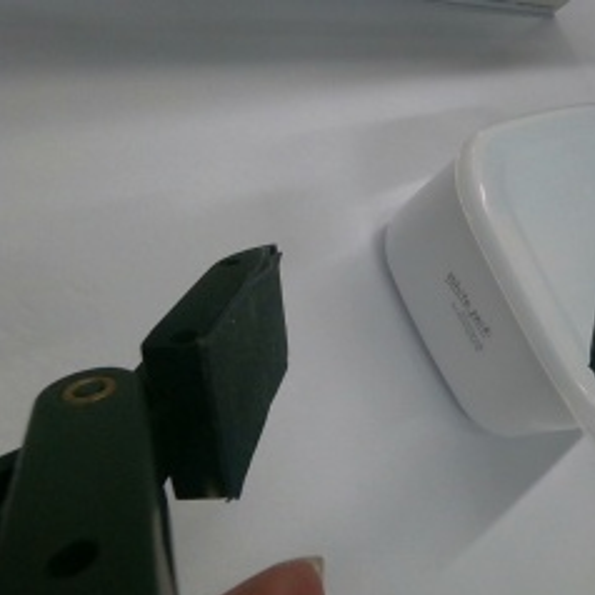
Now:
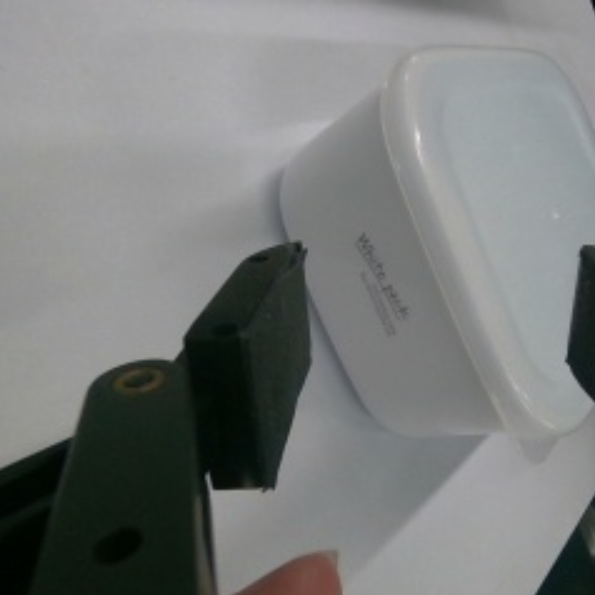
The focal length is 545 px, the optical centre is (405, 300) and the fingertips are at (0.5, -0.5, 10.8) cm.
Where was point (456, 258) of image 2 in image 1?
[524, 285]
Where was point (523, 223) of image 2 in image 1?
[584, 250]
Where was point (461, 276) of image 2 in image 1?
[529, 298]
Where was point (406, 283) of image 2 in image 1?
[486, 308]
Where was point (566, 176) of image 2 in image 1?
out of view
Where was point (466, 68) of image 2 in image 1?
[527, 133]
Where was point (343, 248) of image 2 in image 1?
[436, 285]
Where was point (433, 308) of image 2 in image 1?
[509, 325]
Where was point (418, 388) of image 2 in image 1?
[506, 392]
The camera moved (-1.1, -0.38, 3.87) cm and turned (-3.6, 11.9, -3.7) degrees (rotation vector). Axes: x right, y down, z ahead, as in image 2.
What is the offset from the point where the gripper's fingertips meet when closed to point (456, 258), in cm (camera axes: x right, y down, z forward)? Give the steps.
Match in image 1: (524, 285)
Lens distortion: small
With the camera's turn undone = (524, 285) rotated by (3.6, -11.9, 3.7) degrees = (411, 255)
Disparity in x = 411 - 456 = -45 px
Pixels from centre = 411 - 405 = 6 px
Depth = (focal length × move right - pixels from centre × move ahead) / disparity = (545 × (-1.1) - 6 × 3.87) / (-45) = (-599.5 - 23.22) / (-45) = -622.72 / (-45) = 13.8 cm
Right of the camera = (x - centre x) × depth / focal length = (456 - 405) × 13.8 / 545 = 1.3 cm
Down from the camera = (y - centre y) × depth / focal length = (258 - 300) × 13.8 / 545 = -1.1 cm
Offset = (right, down, depth) - fingertips = (1.3, -1.1, 13.8) - (0.5, -0.5, 10.8) = (0.8, -0.6, 3.0) cm
Between the fingers? no
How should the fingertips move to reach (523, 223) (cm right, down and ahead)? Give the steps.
Match in image 1: (584, 250)
Lens distortion: small
With the camera's turn undone = (584, 250) rotated by (3.6, -11.9, 3.7) degrees = (470, 226)
Disparity in x = 470 - 523 = -53 px
Pixels from centre = 470 - 405 = 65 px
Depth = (focal length × move right - pixels from centre × move ahead) / disparity = (545 × (-1.1) - 65 × 3.87) / (-53) = (-599.5 - 251.55) / (-53) = -851.05 / (-53) = 16.1 cm
Right of the camera = (x - centre x) × depth / focal length = (523 - 405) × 16.1 / 545 = 3.5 cm
Down from the camera = (y - centre y) × depth / focal length = (223 - 300) × 16.1 / 545 = -2.3 cm
Offset = (right, down, depth) - fingertips = (3.5, -2.3, 16.1) - (0.5, -0.5, 10.8) = (3.0, -1.8, 5.3) cm
Between the fingers? no
